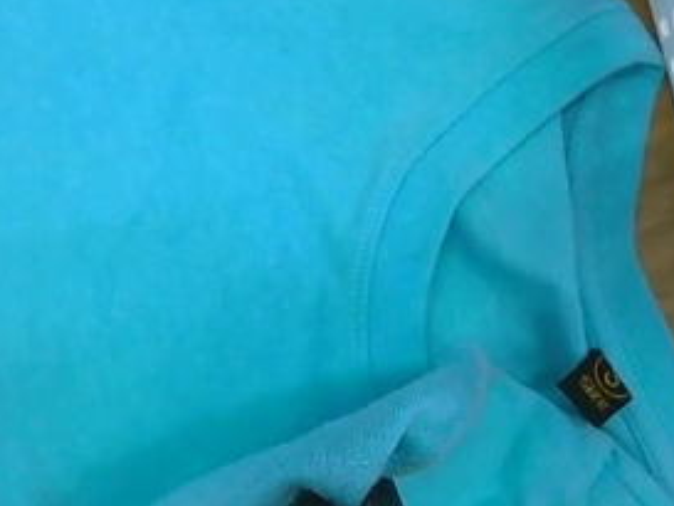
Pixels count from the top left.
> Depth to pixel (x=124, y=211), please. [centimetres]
25.9 cm
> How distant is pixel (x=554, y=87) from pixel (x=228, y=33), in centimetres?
8.8 cm
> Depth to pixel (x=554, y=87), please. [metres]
0.265 m
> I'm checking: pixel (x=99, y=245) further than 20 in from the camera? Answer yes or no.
No
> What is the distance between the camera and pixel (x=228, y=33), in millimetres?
266 mm
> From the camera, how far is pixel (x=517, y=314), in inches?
10.4 in
